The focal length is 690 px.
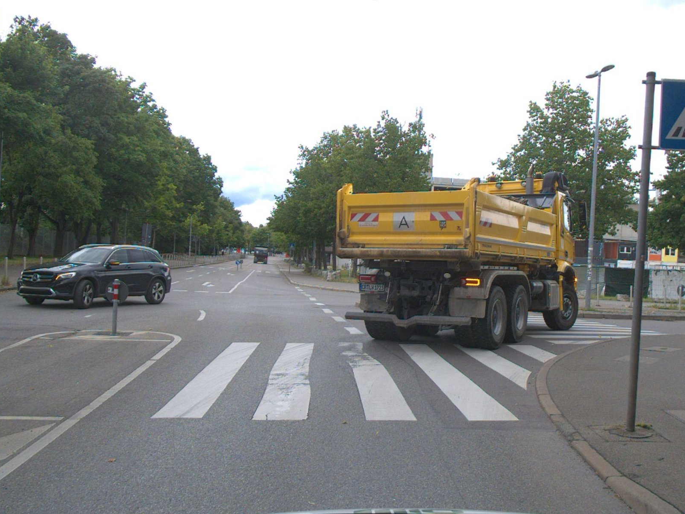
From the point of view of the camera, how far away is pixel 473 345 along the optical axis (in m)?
11.8

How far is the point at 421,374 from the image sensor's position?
922 centimetres

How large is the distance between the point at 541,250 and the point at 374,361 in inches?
217

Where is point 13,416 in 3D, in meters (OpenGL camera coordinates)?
(-3.06, -1.42, -6.60)

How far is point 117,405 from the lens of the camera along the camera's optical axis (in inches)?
283

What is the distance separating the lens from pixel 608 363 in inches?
391

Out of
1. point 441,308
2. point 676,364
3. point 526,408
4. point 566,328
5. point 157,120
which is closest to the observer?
point 526,408

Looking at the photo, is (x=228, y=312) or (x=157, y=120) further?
(x=157, y=120)

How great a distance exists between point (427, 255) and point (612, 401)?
4.37 m

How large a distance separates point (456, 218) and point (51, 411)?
255 inches

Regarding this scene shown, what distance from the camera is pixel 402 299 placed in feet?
40.5

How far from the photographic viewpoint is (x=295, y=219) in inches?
2370

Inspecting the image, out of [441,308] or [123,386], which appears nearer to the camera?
[123,386]

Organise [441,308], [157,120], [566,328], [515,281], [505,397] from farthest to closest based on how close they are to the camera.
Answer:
[157,120], [566,328], [515,281], [441,308], [505,397]

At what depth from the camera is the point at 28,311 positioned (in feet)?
56.9

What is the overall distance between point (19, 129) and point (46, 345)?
79.9 feet

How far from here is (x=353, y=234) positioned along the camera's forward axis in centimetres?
1191

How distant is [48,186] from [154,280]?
2387 cm

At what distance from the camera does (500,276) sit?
13578 millimetres

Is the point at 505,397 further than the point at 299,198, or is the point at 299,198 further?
the point at 299,198

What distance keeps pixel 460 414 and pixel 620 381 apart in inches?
105

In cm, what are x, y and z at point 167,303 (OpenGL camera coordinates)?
(-525, -132, -2103)

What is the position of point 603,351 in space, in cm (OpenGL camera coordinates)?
(435, -149, -1134)
